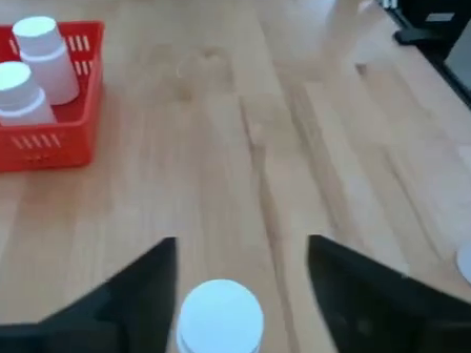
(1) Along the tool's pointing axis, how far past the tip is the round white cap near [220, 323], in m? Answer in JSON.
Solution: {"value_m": 0.017}
